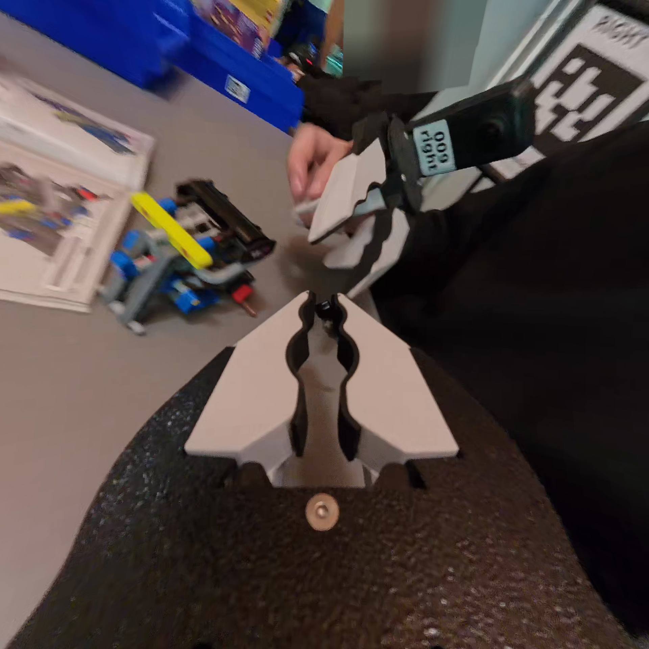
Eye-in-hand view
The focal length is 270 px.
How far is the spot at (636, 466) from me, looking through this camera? 6.8 inches
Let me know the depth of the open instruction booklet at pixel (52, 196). 7.0 inches
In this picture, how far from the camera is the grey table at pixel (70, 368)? 5.4 inches
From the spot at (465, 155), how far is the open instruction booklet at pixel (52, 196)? 11.5 inches
